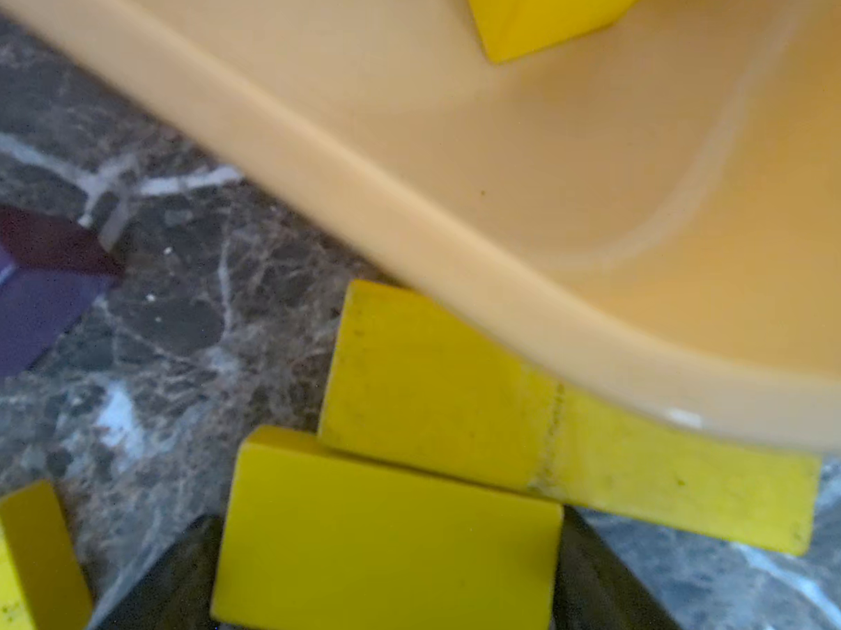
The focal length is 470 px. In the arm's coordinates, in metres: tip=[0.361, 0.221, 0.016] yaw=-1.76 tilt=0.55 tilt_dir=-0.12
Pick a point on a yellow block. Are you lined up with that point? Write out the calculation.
Yellow block: at (383, 554)
Going straight down, the gripper lands at: (386, 532)
Offset right in the image ≈ 0.001 m
Offset up in the image ≈ 0.002 m
Image right, in the arm's axes = (cos(yaw), sin(yaw)) = (cos(-1.76), sin(-1.76)) = (-0.188, -0.982)
Image up, in the arm's axes = (-sin(yaw), cos(yaw)) = (0.982, -0.188)
Move = offset right × image right + offset up × image up = 0.001 × (-0.188, -0.982) + 0.002 × (0.982, -0.188) = (0.002, -0.001) m
Target = tip + move = (0.361, 0.221) + (0.002, -0.001) = (0.363, 0.220) m
Distance to move = √(0.002² + (-0.001)²) = 0.002 m
Lined up (within 0.02 m)? 0.002 < 0.02, so yes
